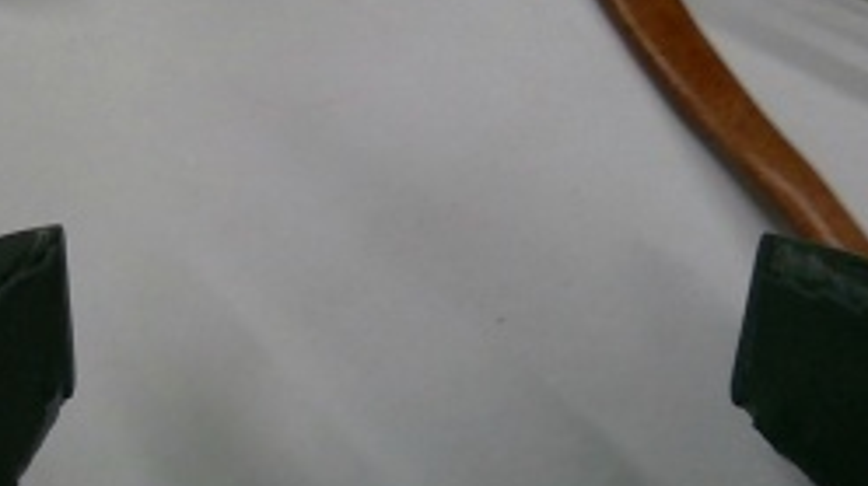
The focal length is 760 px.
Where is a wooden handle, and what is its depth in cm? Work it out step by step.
Position in the image: (684, 64)
Edge pixels: (698, 132), (748, 94)
Size in the image = sqrt((748 - 698)**2 + (132 - 94)**2) = 63 px
True size ~ 1.3 cm
Distance = focal length * true size / size in the image = 760 * 1.3 / 63 = 15.7 cm
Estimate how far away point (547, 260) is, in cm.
13.8
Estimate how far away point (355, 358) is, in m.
0.130
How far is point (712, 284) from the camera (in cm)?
13.1
